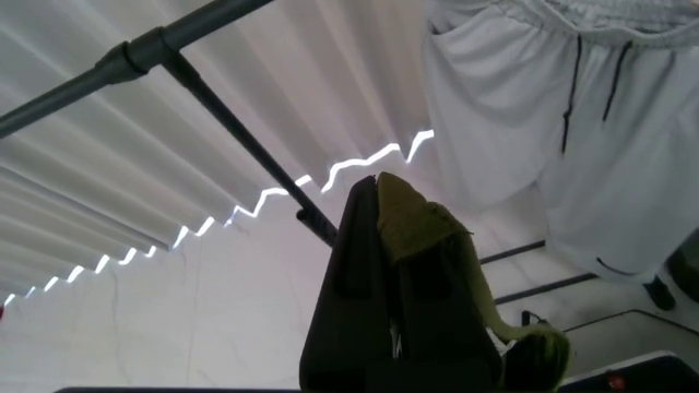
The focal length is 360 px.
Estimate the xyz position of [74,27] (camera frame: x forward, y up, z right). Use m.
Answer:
(0.960, 0.476, -0.754)

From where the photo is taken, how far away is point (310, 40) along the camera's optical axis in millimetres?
1104

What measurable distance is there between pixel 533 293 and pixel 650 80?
88.1 cm

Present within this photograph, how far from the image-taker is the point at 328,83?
125.2 cm

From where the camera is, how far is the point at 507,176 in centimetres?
71.6

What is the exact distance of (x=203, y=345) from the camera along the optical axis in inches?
57.83

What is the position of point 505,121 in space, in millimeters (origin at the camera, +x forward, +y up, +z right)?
(611, 135, 274)

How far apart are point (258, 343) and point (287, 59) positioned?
1064 mm

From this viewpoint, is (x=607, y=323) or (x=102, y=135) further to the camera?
(x=102, y=135)

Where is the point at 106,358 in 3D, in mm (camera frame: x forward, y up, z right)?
(1619, -739, -1120)

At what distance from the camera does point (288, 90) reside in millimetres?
1247

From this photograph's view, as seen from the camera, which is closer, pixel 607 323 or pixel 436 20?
pixel 436 20

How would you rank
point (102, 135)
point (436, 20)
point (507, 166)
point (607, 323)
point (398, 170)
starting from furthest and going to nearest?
point (398, 170), point (102, 135), point (607, 323), point (507, 166), point (436, 20)

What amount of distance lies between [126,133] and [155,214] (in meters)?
0.52

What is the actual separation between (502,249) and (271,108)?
955mm

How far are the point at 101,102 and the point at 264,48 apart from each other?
0.56 metres

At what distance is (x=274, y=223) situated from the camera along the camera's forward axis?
5.345 ft

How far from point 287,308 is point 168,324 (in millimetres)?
607

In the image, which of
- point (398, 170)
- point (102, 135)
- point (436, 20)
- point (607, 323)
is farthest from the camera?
point (398, 170)

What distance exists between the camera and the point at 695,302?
95.6 centimetres

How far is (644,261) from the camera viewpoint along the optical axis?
72.4 centimetres

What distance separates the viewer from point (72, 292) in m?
1.90

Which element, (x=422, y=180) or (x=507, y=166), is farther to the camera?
(x=422, y=180)
